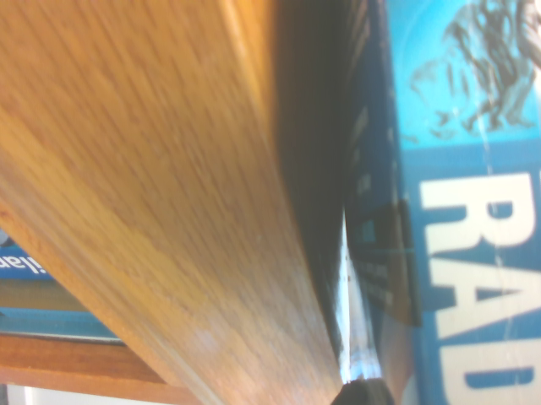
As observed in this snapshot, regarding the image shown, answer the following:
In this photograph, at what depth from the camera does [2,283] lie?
340 millimetres
